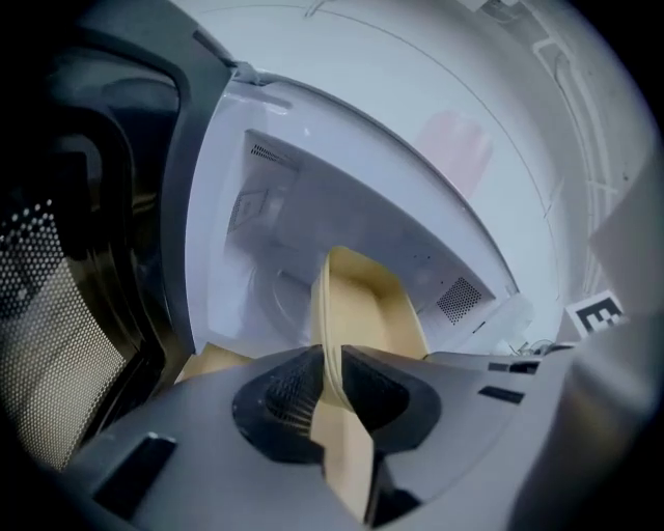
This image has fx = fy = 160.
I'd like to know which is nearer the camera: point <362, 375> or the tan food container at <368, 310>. That's point <362, 375>.
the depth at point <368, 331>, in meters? That's 0.168 m.
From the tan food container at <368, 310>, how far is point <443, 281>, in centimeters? That's roughly 15.4 cm.
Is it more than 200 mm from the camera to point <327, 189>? Yes
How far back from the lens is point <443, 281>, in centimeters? Its depth is about 23.3 cm.
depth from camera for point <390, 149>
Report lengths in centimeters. Around 7.2 cm.
